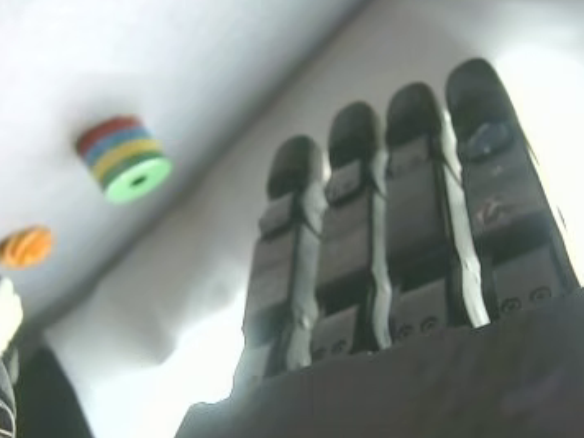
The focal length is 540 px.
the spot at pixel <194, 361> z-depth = 51.7 centimeters.
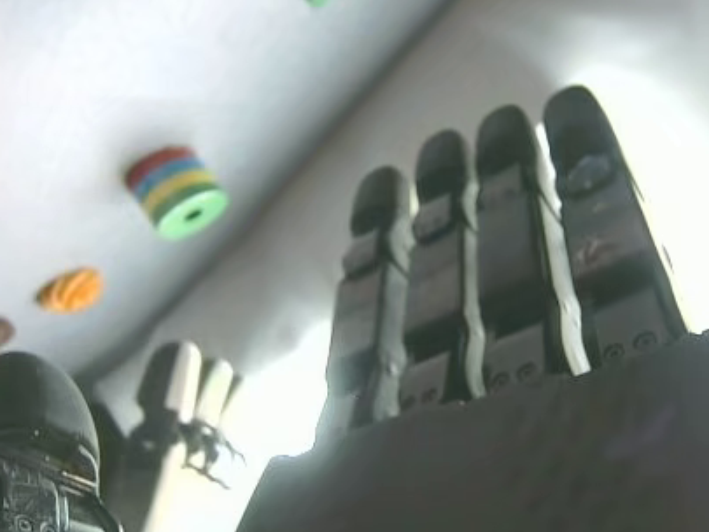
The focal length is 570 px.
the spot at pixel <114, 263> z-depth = 42.0 centimeters.
